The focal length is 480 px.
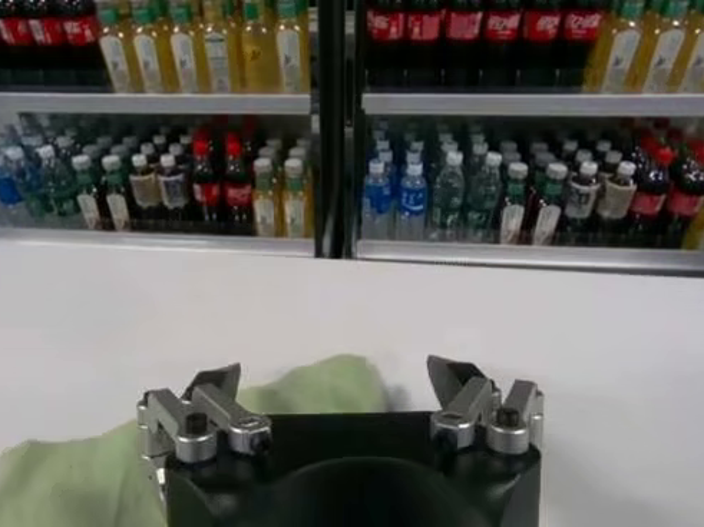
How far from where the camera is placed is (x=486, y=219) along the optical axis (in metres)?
1.071

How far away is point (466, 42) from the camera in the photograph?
2.993 ft

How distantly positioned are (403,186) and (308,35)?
0.360 m

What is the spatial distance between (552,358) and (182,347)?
0.648 ft

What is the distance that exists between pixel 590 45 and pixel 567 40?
0.156ft

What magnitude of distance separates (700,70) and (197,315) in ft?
3.429

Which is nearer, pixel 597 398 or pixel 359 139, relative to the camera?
pixel 597 398

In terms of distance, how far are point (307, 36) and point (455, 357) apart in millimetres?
830

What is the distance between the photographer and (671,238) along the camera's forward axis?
1.063m

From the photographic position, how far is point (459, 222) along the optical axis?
108.2 centimetres

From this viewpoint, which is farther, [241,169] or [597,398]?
[241,169]

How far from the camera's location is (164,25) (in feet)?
3.045

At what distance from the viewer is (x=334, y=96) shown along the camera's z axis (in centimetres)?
87.0

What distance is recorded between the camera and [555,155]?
1097 mm

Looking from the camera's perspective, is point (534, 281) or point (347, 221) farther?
point (347, 221)

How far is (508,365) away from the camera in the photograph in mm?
248

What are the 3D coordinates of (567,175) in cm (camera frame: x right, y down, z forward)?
(45.3, -18.6, 102.9)

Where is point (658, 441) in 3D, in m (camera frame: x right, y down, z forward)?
(0.134, 0.078, 0.214)

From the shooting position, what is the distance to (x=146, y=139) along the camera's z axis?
1.180 metres

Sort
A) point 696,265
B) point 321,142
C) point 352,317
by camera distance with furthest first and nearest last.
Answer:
point 696,265
point 321,142
point 352,317

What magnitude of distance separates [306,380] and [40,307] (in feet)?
0.576

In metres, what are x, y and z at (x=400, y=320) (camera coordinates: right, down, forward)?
(0.028, 0.033, 0.276)

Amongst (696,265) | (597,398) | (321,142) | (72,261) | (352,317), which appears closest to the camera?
(597,398)
